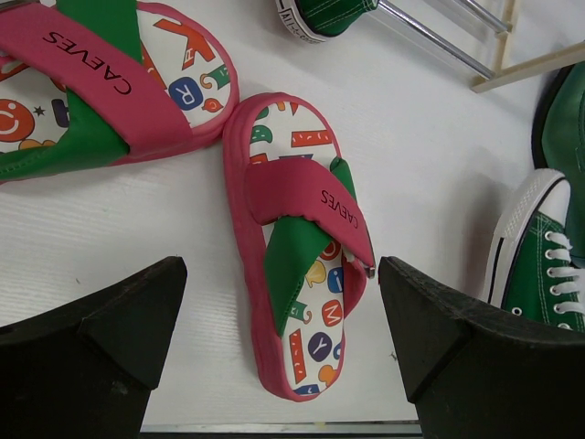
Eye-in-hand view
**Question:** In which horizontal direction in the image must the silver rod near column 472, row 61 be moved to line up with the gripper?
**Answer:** Left

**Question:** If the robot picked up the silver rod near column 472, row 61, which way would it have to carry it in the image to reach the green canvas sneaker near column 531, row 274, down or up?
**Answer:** Down

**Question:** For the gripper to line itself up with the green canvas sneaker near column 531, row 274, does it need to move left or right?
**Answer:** Right

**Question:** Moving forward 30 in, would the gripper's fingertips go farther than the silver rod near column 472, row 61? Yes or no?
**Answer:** Yes

